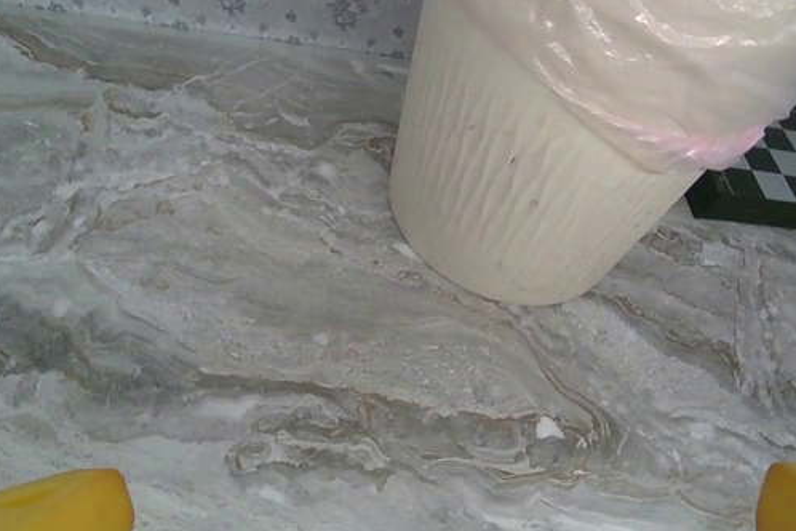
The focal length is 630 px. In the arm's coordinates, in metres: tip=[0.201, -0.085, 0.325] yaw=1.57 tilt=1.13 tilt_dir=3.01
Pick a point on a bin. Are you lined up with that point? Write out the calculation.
Bin: at (590, 72)
Where the gripper would land if it went straight down: below the image
Gap right in the image ≈ 0.101 m
Gap up in the image ≈ 0.251 m
Image right, in the arm's axes = (cos(yaw), sin(yaw)) = (cos(1.57), sin(1.57)) = (0.001, 1.000)
Image up, in the arm's axes = (-sin(yaw), cos(yaw)) = (-1.000, 0.001)
Move = gap right × image right + gap up × image up = 0.101 × (0.001, 1.000) + 0.251 × (-1.000, 0.001) = (-0.251, 0.101) m
Target = tip + move = (0.201, -0.085) + (-0.251, 0.101) = (-0.050, 0.016) m
Distance to move = √((-0.251)² + 0.101²) = 0.271 m
Lined up (within 0.02 m)? 0.271 ≥ 0.02, so no
